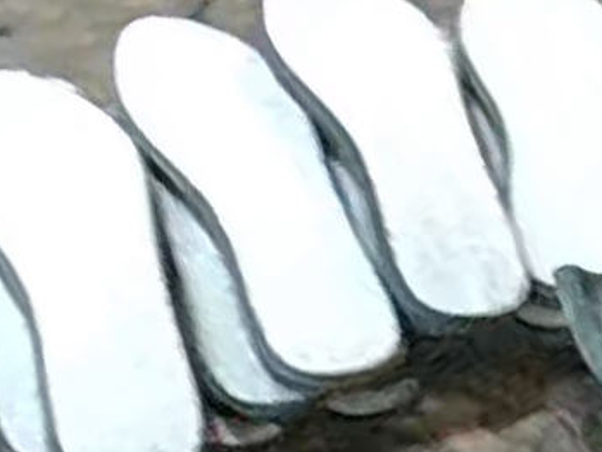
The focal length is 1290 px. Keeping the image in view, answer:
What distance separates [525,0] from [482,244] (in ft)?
0.669

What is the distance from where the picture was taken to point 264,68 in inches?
28.23

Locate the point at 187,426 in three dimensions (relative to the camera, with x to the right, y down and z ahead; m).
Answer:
(-0.052, 0.091, 0.581)

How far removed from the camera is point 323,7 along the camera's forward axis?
2.450ft

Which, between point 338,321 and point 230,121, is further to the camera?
point 230,121

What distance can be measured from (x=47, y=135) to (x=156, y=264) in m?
0.096

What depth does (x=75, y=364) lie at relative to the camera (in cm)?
59.5

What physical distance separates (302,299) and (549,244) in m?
0.136

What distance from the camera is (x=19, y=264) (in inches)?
24.41

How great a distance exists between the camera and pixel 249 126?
0.690 meters

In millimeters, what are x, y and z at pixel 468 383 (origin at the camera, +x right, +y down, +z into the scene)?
(88, 84, 693)

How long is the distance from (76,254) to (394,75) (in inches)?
8.29

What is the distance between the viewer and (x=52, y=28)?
0.880 m

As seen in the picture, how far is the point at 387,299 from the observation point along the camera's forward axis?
24.88 inches

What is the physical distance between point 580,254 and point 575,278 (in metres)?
0.184

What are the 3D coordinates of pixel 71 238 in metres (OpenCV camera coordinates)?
(-0.114, 0.006, 0.631)

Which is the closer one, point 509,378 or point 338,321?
point 338,321

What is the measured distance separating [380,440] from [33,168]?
230 mm

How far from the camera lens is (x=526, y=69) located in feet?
2.470

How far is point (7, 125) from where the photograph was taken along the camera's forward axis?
2.177ft
